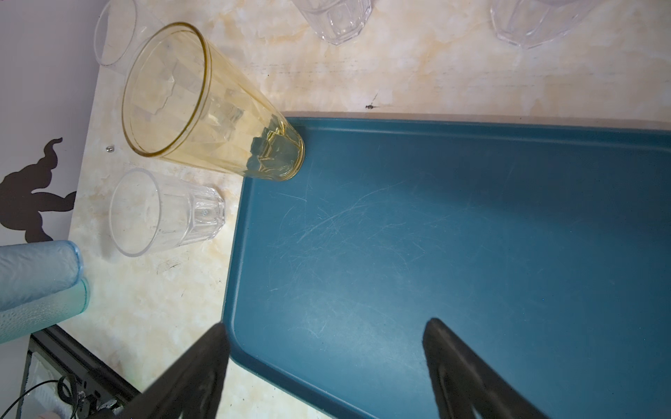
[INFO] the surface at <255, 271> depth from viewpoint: 28.1 centimetres
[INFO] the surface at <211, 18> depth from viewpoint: 34.8 centimetres
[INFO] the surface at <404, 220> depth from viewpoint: 22.3 centimetres
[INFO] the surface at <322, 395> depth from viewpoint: 24.1 centimetres
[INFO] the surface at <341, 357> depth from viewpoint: 23.6 centimetres
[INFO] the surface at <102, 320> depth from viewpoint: 38.9 centimetres
